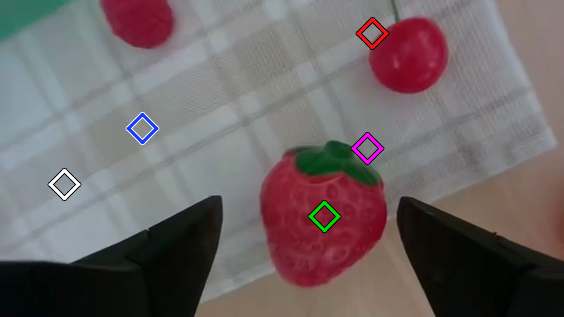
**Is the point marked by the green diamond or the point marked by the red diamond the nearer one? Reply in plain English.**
Between the point marked by the red diamond and the point marked by the green diamond, the nearer to the camera turns out to be the point marked by the green diamond.

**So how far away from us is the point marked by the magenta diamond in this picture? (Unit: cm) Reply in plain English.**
The scene depth at the point marked by the magenta diamond is 11.2 cm.

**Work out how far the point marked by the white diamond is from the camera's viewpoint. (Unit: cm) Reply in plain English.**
The point marked by the white diamond sits 12.2 cm from the camera.

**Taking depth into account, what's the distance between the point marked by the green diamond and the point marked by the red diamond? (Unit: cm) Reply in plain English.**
The direct distance between the point marked by the green diamond and the point marked by the red diamond works out to 7.3 cm.

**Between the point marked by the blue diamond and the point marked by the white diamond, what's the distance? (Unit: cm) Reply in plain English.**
The actual distance between the point marked by the blue diamond and the point marked by the white diamond is close to 4.3 cm.

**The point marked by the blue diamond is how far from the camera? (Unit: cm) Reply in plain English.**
The camera sees the point marked by the blue diamond at a depth of 11.8 cm.

